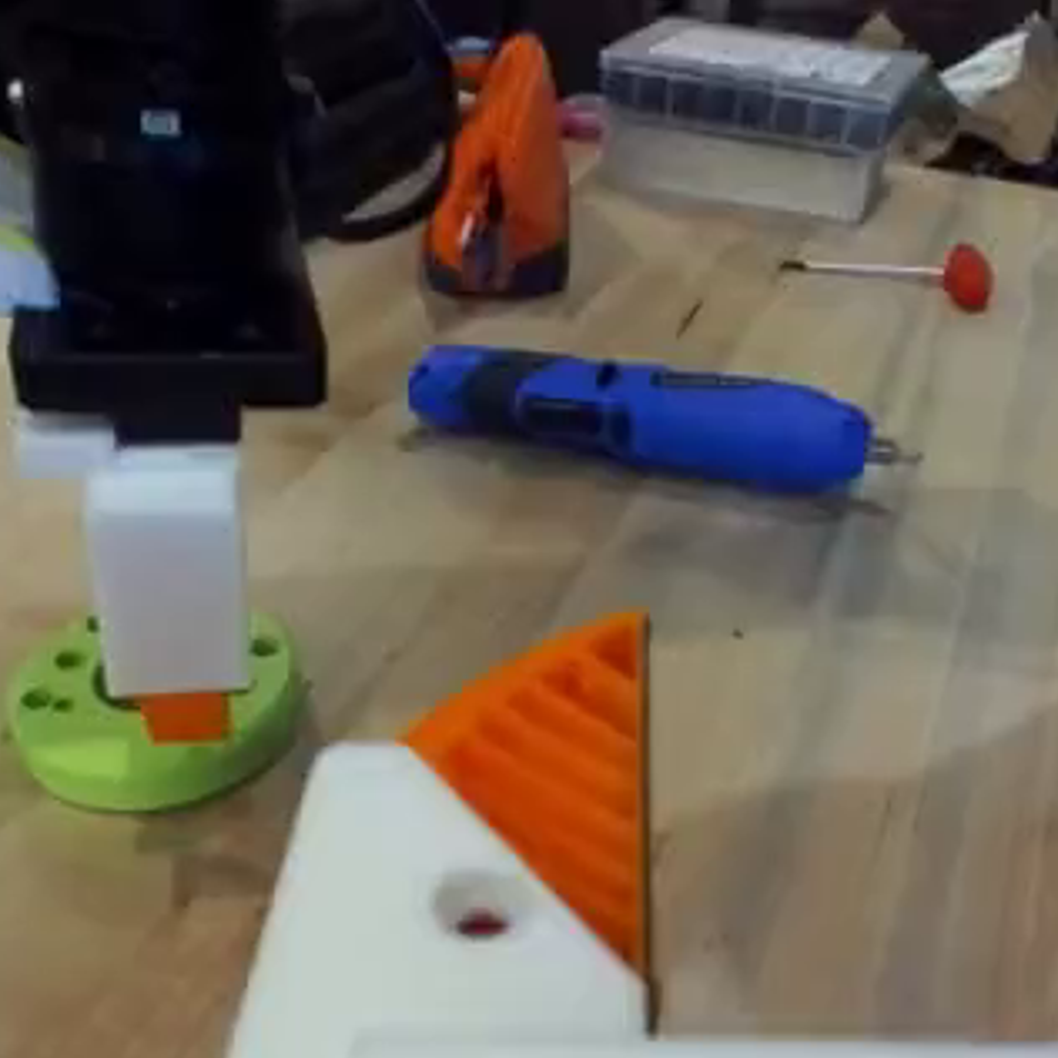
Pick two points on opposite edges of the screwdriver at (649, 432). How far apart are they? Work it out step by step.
Real size ≈ 4.4 cm
Edges: (645, 469), (658, 366)
Apparent size = √((658 - 645)² + (469 - 366)²) = 104 px
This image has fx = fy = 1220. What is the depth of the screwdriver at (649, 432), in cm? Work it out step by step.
Distance from the camera = focal length × real size / apparent size = 1220 × 4.4 / 104 = 51.6 cm
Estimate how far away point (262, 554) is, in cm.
47.8
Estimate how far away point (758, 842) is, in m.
0.38
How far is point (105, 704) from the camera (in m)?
0.38
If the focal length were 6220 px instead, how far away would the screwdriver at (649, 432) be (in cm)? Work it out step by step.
Distance from the camera = focal length × real size / apparent size = 6220 × 4.4 / 104 = 263.2 cm
